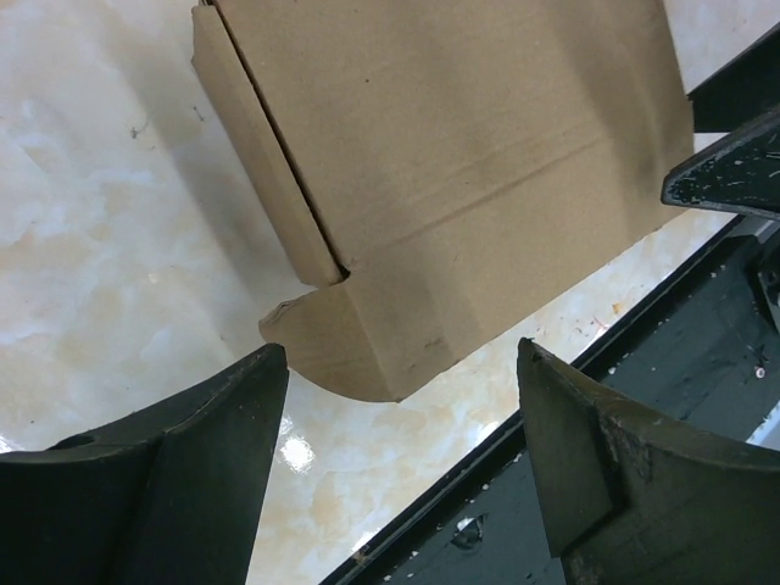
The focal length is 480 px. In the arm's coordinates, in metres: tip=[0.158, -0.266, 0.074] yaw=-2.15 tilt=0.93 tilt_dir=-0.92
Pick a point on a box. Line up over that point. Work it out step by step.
Box: at (453, 157)
Spot straight below the gripper: (388, 350)
Error right in the image ≈ 0.022 m
Error up in the image ≈ 0.065 m
Image right, in the arm's axes = (cos(yaw), sin(yaw)) = (cos(-2.15), sin(-2.15)) = (-0.547, -0.837)
Image up, in the arm's axes = (-sin(yaw), cos(yaw)) = (0.837, -0.547)
Move = error right * image right + error up * image up = 0.022 * (-0.547, -0.837) + 0.065 * (0.837, -0.547) = (0.042, -0.054) m
Goal = tip + move = (0.158, -0.266) + (0.042, -0.054) = (0.200, -0.320) m
Length of the move = sqrt(0.042^2 + (-0.054)^2) = 0.068 m
Lined up to begin with (within 0.02 m)? 0.068 >= 0.02, so no
